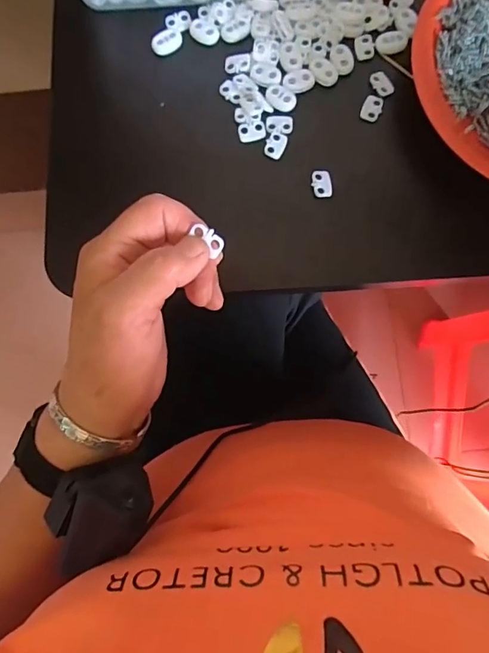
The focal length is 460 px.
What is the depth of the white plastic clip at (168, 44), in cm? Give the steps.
Edge pixels: (151, 42), (182, 42)
Physical size ≈ 2.3 cm
Apparent size = 182 − 151 = 31 px
Depth = focal length × physical size ÷ apparent size = 460 × 2.3 ÷ 31 = 34.1 cm
